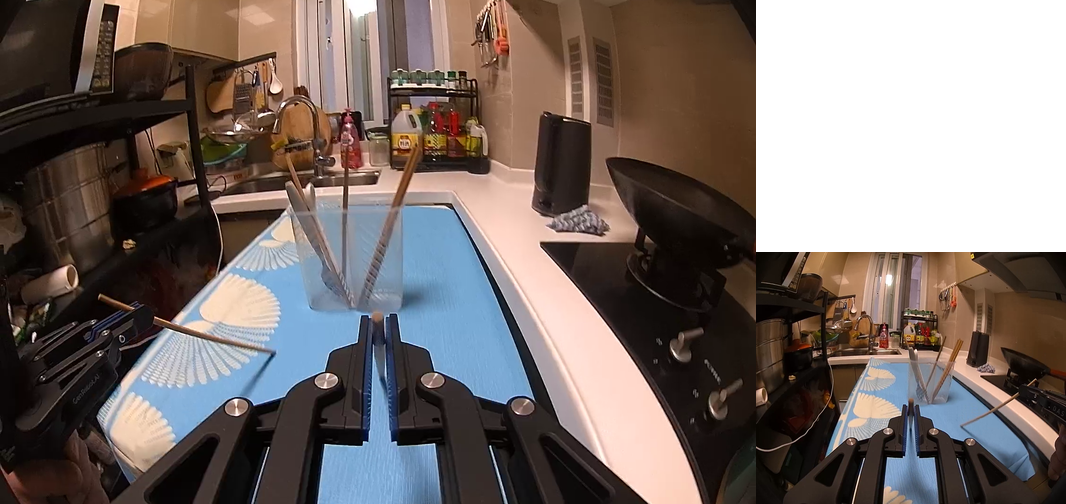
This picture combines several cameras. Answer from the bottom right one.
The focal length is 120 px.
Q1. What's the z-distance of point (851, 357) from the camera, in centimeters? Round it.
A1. Somewhere near 77 centimeters.

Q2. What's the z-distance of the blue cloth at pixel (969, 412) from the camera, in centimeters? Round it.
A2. Somewhere near 36 centimeters.

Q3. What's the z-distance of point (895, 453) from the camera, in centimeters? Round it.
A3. Somewhere near 6 centimeters.

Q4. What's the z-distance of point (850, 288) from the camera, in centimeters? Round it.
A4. Somewhere near 96 centimeters.

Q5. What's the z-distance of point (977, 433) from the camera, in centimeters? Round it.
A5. Somewhere near 27 centimeters.

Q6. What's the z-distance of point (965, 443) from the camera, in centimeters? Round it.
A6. Somewhere near 6 centimeters.

